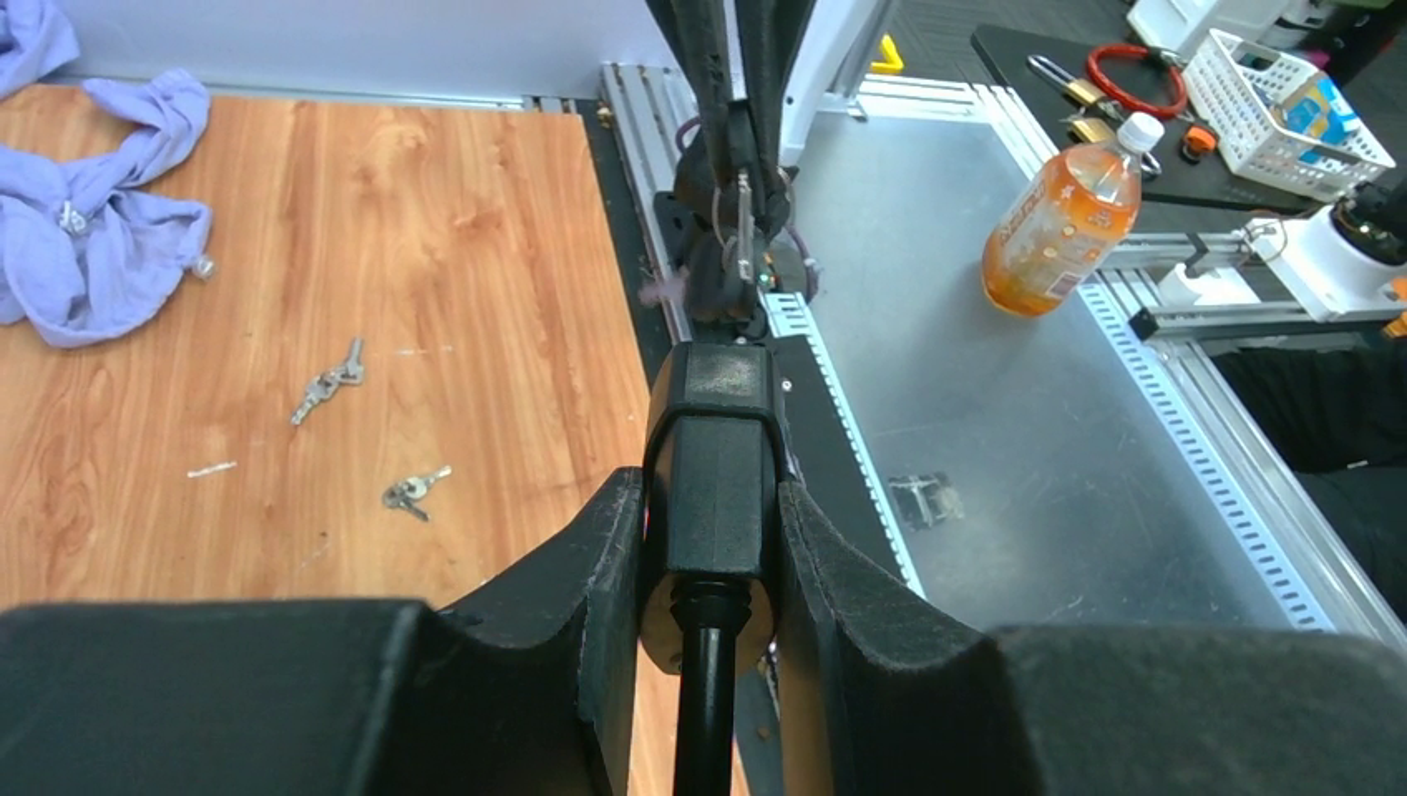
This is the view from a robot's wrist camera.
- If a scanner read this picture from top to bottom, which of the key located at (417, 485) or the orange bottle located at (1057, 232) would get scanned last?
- the key
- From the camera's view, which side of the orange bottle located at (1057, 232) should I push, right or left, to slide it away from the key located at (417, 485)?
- left
